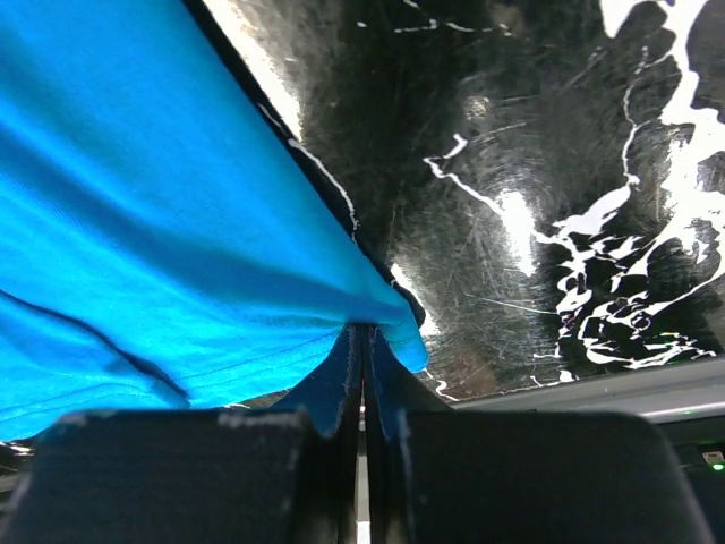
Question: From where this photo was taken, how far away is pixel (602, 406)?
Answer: 20.5 cm

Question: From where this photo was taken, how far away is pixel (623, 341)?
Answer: 15.6 cm

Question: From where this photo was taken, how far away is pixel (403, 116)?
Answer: 9.6 cm

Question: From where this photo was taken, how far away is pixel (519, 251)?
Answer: 12.4 cm

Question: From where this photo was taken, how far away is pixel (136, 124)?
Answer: 9.3 cm

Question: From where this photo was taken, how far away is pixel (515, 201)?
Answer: 11.1 cm

